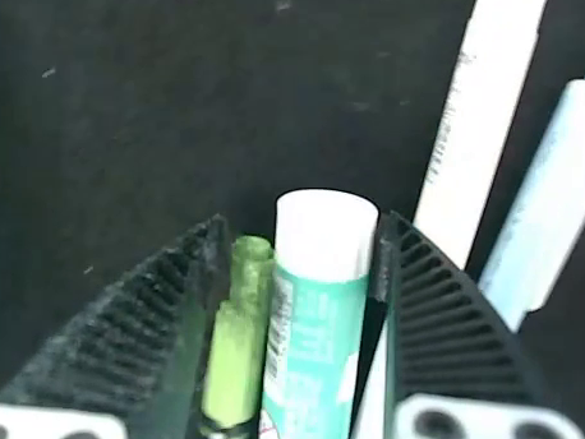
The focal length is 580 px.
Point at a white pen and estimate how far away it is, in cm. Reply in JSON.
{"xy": [489, 78], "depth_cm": 11.5}
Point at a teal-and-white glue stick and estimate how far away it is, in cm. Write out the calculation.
Pixel: (309, 333)
Edge pixels: (268, 329), (361, 337)
Size in the image = √((361 - 268)² + (337 - 329)²) = 93 px
Physical size ≈ 1.9 cm
Distance = focal length × physical size / size in the image = 580 × 1.9 / 93 = 11.8 cm
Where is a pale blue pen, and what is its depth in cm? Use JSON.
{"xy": [560, 193], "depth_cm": 11.7}
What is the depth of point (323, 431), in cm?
12.2
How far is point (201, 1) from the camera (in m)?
0.119
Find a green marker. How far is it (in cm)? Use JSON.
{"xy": [236, 338], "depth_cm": 12.3}
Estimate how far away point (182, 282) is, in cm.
10.9
